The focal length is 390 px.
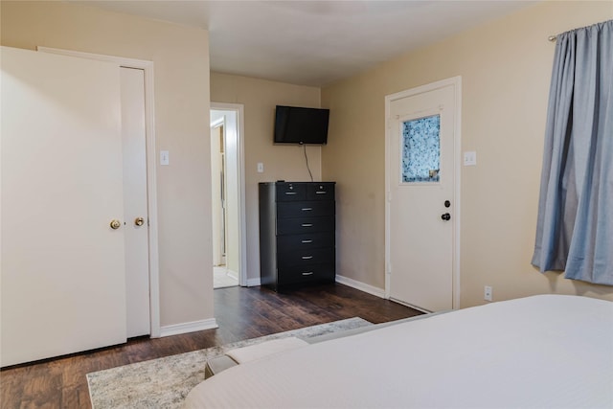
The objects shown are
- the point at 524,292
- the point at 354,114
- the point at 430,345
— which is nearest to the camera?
the point at 430,345

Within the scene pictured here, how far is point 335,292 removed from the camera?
4.20 meters

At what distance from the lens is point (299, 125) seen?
4.60 metres

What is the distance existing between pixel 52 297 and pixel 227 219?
2.63m

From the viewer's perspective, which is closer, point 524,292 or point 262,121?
point 524,292

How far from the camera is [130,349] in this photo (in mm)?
2709

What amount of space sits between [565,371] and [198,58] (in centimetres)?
296

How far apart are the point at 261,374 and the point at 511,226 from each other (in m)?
2.38

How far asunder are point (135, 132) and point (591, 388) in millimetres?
2867

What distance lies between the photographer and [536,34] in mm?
2604

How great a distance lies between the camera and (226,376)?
1049 mm

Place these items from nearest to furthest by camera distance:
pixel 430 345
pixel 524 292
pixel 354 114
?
pixel 430 345 < pixel 524 292 < pixel 354 114

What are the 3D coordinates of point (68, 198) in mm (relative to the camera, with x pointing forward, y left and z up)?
(2541, 1538, 37)

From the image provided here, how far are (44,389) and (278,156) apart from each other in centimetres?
319

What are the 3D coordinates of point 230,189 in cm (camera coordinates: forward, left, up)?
(486, 94, 19)

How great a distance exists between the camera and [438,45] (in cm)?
332

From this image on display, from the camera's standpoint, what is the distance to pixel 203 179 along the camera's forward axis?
309cm

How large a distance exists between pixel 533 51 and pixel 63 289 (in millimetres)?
3465

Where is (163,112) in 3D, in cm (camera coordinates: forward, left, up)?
(292, 106, 68)

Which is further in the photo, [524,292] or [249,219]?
[249,219]

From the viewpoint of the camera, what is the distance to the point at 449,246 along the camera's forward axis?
10.7ft

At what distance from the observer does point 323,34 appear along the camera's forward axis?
318cm

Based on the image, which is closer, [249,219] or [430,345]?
[430,345]
